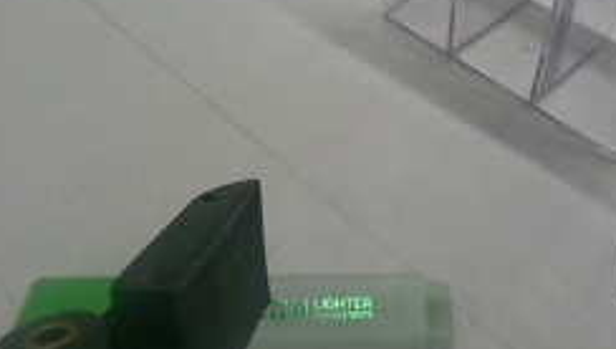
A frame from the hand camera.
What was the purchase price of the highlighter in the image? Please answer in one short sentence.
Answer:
The price of the highlighter cannot be determined from the photo.
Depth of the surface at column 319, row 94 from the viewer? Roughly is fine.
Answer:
23 cm
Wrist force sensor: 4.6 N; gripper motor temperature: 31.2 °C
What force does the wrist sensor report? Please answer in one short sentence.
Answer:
The wrist force sensor reports 4.6 N.
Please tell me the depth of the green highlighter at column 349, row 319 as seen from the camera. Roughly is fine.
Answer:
15 cm
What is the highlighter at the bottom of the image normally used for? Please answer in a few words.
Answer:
Marking important text
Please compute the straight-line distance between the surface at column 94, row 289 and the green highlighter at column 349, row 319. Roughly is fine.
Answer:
7 cm
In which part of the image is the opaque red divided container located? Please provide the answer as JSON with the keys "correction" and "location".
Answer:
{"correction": "The divided container is clear and colourless, not opaque red.", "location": "upper right"}
